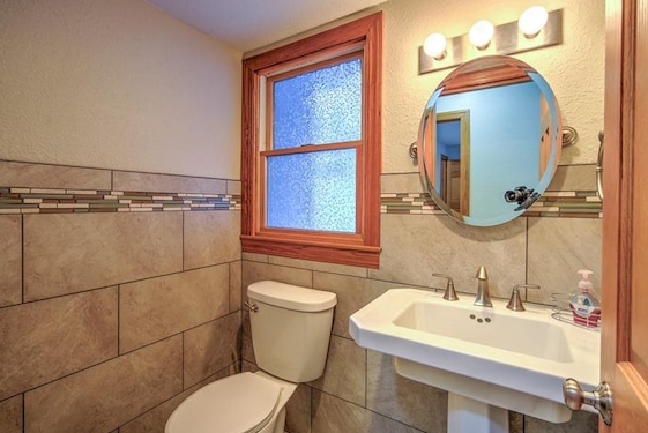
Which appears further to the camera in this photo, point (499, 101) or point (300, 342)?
point (300, 342)

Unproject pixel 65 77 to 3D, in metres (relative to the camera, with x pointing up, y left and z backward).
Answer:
(0.53, 1.00, -1.11)

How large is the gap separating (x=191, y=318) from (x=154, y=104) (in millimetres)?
1090

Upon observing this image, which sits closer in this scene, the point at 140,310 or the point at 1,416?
the point at 1,416

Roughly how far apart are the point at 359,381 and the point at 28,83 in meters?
1.82

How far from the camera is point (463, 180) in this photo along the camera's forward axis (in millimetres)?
1276

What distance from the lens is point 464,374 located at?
33.1 inches

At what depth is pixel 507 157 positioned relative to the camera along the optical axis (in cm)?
120

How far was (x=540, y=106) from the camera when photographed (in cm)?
112

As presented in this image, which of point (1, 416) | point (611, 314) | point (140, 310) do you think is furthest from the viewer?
point (140, 310)

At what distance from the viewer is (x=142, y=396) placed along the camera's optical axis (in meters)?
1.40

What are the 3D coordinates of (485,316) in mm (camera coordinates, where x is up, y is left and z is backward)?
(-363, -583, -1162)

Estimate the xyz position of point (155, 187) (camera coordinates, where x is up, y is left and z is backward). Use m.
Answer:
(0.14, 0.80, -1.42)

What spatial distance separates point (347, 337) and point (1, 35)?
1803 millimetres

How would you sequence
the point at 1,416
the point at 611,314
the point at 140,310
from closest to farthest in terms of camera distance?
1. the point at 611,314
2. the point at 1,416
3. the point at 140,310

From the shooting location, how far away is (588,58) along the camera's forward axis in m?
1.05

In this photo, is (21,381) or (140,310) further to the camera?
(140,310)

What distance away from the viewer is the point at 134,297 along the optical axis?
1358 millimetres

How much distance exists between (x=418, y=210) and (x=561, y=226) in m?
0.49

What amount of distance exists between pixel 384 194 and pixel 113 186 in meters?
1.19

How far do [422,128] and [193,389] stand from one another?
68.2 inches

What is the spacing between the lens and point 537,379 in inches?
29.8

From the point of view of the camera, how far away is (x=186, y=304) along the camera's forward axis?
1.57m
